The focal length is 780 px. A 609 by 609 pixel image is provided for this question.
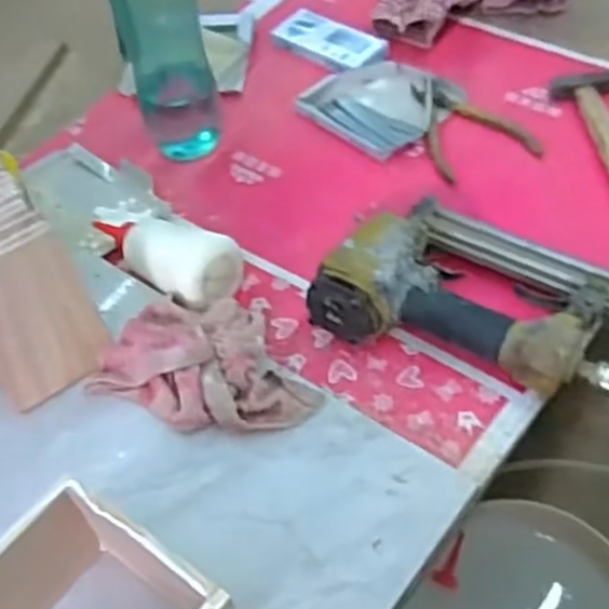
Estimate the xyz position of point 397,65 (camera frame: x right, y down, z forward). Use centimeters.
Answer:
(9.7, -24.8, 84.0)

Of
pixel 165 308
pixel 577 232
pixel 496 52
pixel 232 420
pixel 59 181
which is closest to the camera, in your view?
pixel 232 420

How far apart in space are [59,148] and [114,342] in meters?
0.30

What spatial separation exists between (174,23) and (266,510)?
44.2 centimetres

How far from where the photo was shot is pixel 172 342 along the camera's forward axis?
57.4 cm

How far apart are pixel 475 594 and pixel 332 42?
24.48 inches

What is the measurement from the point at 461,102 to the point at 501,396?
352 millimetres

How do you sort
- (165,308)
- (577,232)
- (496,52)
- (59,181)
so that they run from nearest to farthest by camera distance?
(165,308) → (577,232) → (59,181) → (496,52)

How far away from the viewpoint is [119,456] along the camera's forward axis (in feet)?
1.80

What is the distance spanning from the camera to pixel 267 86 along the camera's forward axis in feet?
2.79

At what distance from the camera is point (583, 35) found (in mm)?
888

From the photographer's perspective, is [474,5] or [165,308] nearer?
[165,308]

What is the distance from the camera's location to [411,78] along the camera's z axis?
82.5 cm

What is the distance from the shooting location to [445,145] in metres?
0.76

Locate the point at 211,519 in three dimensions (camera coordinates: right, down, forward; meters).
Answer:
(-0.063, 0.144, 0.510)

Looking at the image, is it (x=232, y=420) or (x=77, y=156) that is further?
(x=77, y=156)

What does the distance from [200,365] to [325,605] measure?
0.20m

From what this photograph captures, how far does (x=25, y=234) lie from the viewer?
1.845 ft

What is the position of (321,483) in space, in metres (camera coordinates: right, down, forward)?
(0.012, 0.124, 0.530)

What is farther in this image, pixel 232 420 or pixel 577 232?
pixel 577 232

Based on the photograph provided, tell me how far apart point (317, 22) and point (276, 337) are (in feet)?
1.41

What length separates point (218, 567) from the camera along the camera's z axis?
1.586 feet

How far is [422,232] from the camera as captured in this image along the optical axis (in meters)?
0.64
